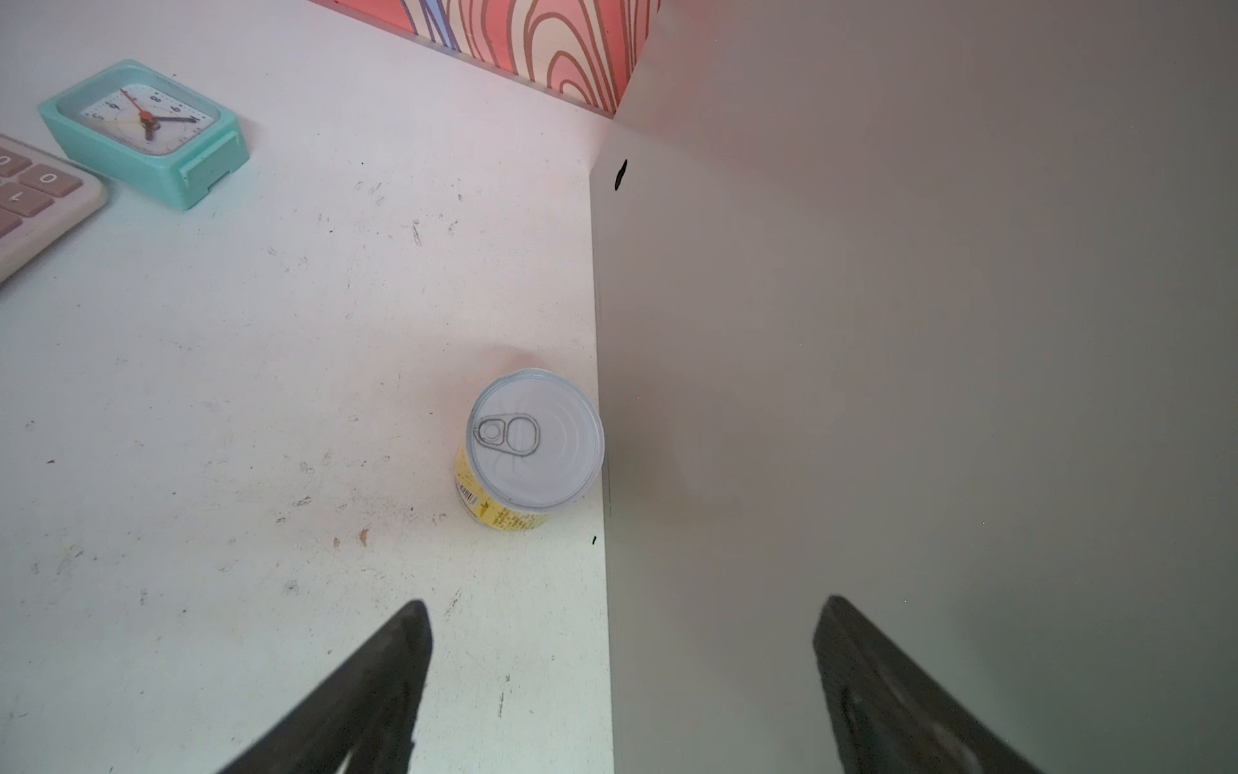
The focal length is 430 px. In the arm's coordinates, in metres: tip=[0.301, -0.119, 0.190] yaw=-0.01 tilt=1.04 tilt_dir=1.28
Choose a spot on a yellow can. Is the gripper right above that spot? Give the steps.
Yellow can: pixel (536, 442)
Spot straight below the gripper: (478, 639)
Gap right in the picture ~ 0.006 m
Gap up in the picture ~ 0.084 m
Picture right, in the arm's axes = (cos(yaw), sin(yaw)) = (cos(-0.01), sin(-0.01)) = (1.000, -0.010)
Picture up, in the arm's axes = (-sin(yaw), cos(yaw)) = (0.010, 1.000)
Move = gap right * picture right + gap up * picture up = 0.006 * (1.000, -0.010) + 0.084 * (0.010, 1.000) = (0.007, 0.084) m
Target = tip + move = (0.301, -0.119) + (0.007, 0.084) = (0.308, -0.035) m
Length of the move = sqrt(0.007**2 + 0.084**2) = 0.084 m
Lined up (within 0.02 m)? 0.084 >= 0.02, so no
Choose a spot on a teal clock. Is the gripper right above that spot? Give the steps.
Teal clock: pixel (144, 128)
Spot straight below the gripper: (478, 639)
Gap right in the picture ~ -0.225 m
Gap up in the picture ~ 0.237 m
Picture right, in the arm's axes = (cos(yaw), sin(yaw)) = (cos(-0.01), sin(-0.01)) = (1.000, -0.010)
Picture up, in the arm's axes = (-sin(yaw), cos(yaw)) = (0.010, 1.000)
Move = gap right * picture right + gap up * picture up = -0.225 * (1.000, -0.010) + 0.237 * (0.010, 1.000) = (-0.223, 0.239) m
Target = tip + move = (0.301, -0.119) + (-0.223, 0.239) = (0.078, 0.120) m
Length of the move = sqrt((-0.223)**2 + 0.239**2) = 0.327 m
Lined up (within 0.02 m)? 0.327 >= 0.02, so no
